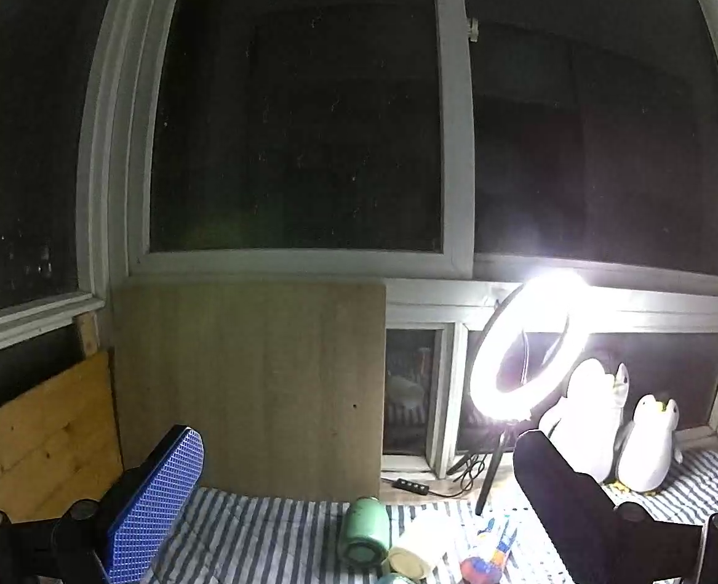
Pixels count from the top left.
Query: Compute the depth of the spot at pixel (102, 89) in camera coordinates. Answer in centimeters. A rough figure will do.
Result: 60
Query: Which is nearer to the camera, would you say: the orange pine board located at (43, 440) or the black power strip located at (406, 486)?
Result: orange pine board
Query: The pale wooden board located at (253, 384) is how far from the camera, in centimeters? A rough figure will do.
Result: 65
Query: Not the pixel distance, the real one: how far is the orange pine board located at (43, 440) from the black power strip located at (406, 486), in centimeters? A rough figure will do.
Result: 70
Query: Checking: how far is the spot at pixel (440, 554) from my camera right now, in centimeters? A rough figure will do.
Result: 45
